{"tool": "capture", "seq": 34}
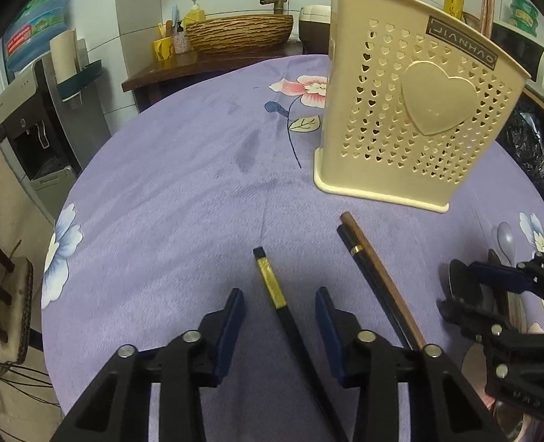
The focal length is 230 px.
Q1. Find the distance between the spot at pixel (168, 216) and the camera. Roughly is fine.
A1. 16 centimetres or so.

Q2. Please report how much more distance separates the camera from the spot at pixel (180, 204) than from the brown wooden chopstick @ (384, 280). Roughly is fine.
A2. Approximately 4 centimetres.

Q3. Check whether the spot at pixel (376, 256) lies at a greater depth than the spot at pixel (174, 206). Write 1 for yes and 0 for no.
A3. 0

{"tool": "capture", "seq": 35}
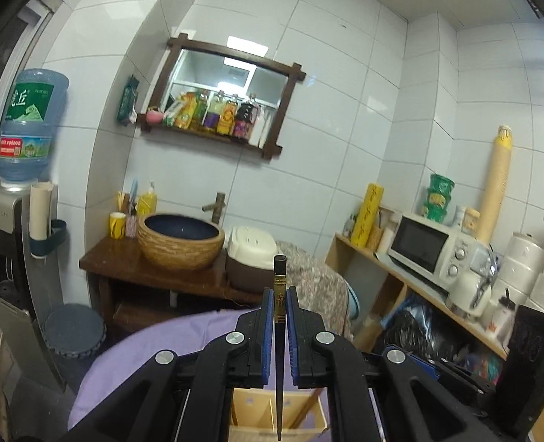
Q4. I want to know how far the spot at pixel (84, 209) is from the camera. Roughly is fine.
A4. Roughly 65 centimetres from the viewpoint.

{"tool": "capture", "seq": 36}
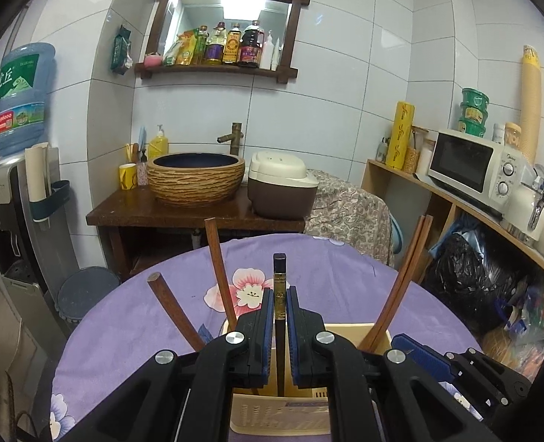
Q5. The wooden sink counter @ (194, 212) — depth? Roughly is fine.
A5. About 73 centimetres.

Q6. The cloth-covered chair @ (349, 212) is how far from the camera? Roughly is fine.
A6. That's 77 centimetres.

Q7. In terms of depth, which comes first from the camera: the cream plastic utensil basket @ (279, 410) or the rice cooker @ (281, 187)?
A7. It looks like the cream plastic utensil basket is nearer.

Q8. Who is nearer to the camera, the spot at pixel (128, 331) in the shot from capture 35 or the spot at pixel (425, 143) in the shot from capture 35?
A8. The spot at pixel (128, 331) in the shot from capture 35 is in front.

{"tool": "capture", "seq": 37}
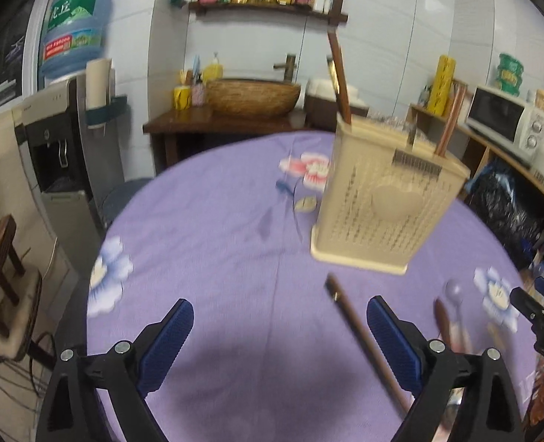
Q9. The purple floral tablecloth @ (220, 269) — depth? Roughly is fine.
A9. About 24 centimetres.

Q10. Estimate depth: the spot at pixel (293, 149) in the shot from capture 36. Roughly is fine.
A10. 113 centimetres or so.

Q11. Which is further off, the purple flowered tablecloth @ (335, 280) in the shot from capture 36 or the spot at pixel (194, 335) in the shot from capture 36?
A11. The purple flowered tablecloth @ (335, 280) in the shot from capture 36 sits farther back.

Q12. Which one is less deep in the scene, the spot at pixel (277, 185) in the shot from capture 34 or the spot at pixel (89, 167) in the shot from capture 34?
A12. The closer one is the spot at pixel (277, 185) in the shot from capture 34.

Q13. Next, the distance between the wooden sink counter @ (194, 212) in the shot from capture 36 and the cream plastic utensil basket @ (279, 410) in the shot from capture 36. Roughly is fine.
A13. Straight line: 68 centimetres.

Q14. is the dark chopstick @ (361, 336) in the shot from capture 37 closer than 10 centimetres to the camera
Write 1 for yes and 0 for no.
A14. 0

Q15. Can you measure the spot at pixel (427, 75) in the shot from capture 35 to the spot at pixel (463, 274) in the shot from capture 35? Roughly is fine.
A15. The distance is about 126 centimetres.

